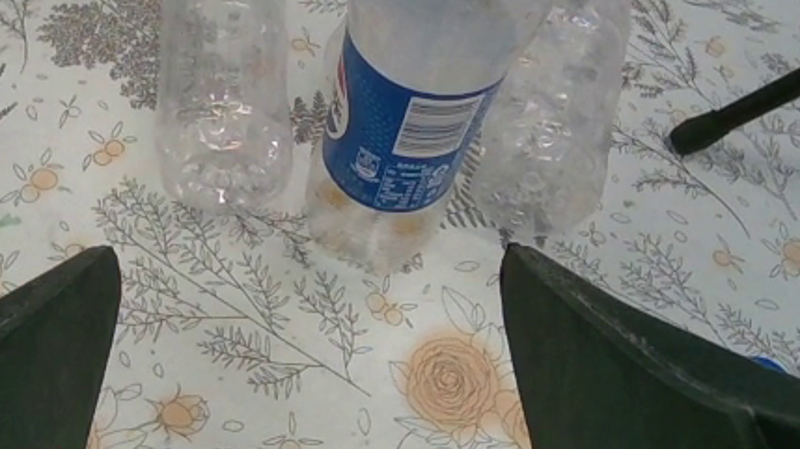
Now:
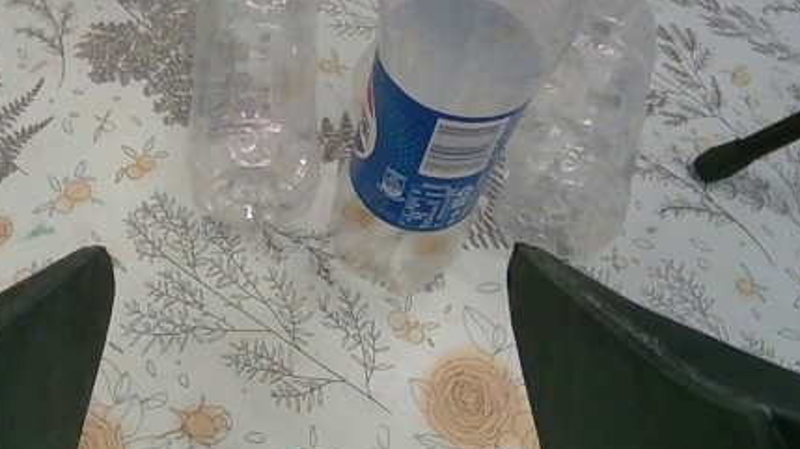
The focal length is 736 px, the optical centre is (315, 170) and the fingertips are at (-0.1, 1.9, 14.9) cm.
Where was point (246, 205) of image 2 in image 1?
[218, 189]
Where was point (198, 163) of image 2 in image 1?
[167, 147]
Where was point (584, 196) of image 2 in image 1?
[561, 171]
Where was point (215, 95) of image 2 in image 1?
[183, 77]
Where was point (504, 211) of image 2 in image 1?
[481, 189]
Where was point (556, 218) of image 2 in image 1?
[533, 195]
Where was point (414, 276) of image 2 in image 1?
[392, 257]
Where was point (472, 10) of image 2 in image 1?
out of view
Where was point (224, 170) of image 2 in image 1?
[195, 154]
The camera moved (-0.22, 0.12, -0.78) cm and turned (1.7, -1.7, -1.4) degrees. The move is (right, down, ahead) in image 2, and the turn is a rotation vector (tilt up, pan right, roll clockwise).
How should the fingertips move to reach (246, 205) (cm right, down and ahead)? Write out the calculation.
In image 1: (218, 189)
Lens distortion: small
Corrected for the turn = (218, 189) rotated by (-1.7, 1.7, 1.4) degrees = (239, 209)
Parallax in x = 239 − 246 = -7 px, too small to triangulate
Depth ≈ 36.4 cm
Right of the camera = (x − centre x) × depth / focal length = (246 − 315) × 36.4 / 736 = -3.4 cm
Down from the camera = (y − centre y) × depth / focal length = (205 − 170) × 36.4 / 736 = 1.7 cm
Offset = (right, down, depth) − fingertips = (-3.4, 1.7, 36.4) − (-0.1, 1.9, 14.9) = (-3.3, -0.2, 21.5) cm
Is that point where the fingertips would close? no
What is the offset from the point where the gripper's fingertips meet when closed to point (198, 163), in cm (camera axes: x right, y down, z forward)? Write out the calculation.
In image 1: (167, 147)
Lens distortion: small
Corrected for the turn = (167, 147) rotated by (-1.7, 1.7, 1.4) degrees = (190, 166)
Parallax in x = 190 − 198 = -8 px, too small to triangulate
Depth ≈ 37.1 cm
Right of the camera = (x − centre x) × depth / focal length = (198 − 315) × 37.1 / 736 = -5.9 cm
Down from the camera = (y − centre y) × depth / focal length = (163 − 170) × 37.1 / 736 = -0.4 cm
Offset = (right, down, depth) − fingertips = (-5.9, -0.4, 37.1) − (-0.1, 1.9, 14.9) = (-5.8, -2.3, 22.2) cm
Is that point where the fingertips would close? no
